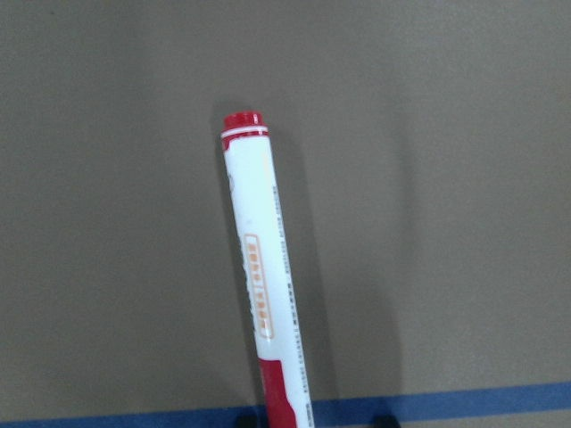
| the spot at (316, 160) z-depth (centimeters) | 14.7 |
| viewer distance to the spot at (298, 303) (centimeters) | 14.9 |
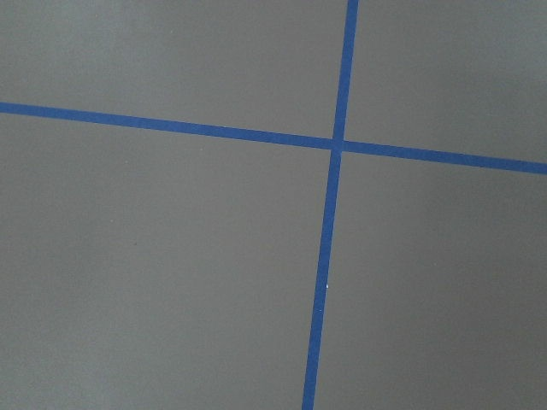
| the spot at (302, 390) z-depth (centimeters) | 35.3 |
| viewer distance to the spot at (2, 250) (centimeters) | 37.0 |
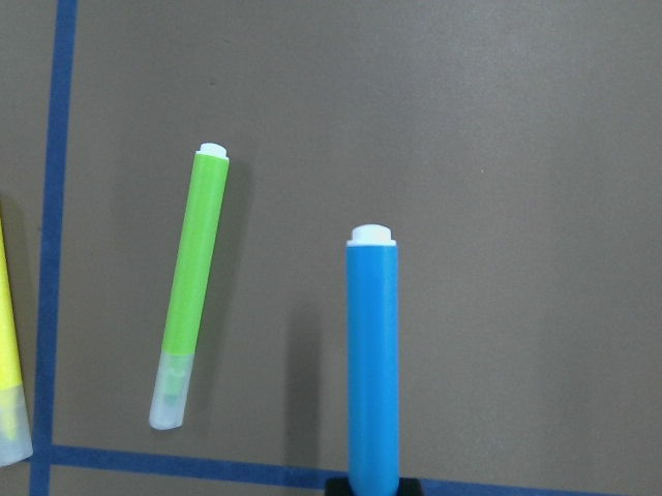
| the spot at (453, 391) z-depth (centimeters) | 22.4 |
| viewer distance to the spot at (80, 61) (centimeters) | 22.5 |
